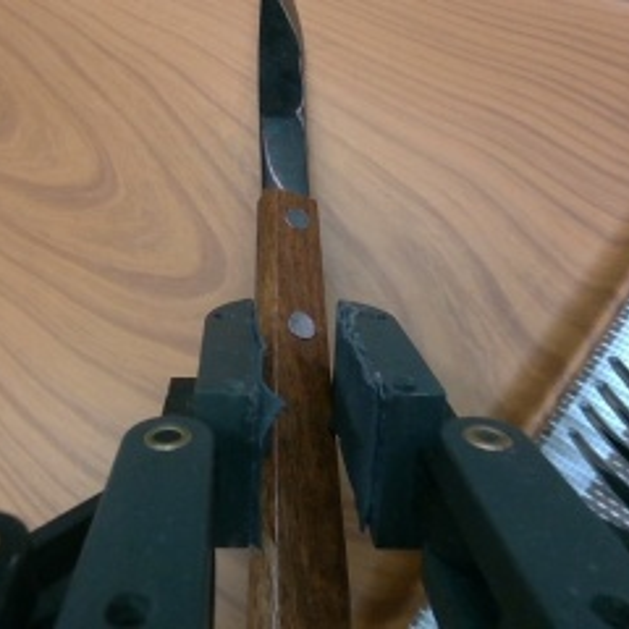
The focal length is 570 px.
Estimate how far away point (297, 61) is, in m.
0.164
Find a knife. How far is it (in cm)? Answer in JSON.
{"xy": [297, 570], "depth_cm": 7.2}
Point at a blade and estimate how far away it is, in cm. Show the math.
Position in the image: (281, 38)
Endpoints: (261, 99), (303, 97)
Span in pixels = √((303 - 261)² + (99 - 97)²) = 42 px
Real span ≈ 1.2 cm
Distance = focal length · real span / span in pixels = 570 · 1.2 / 42 = 16.3 cm
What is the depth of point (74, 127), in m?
0.179
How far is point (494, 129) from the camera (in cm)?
15.1
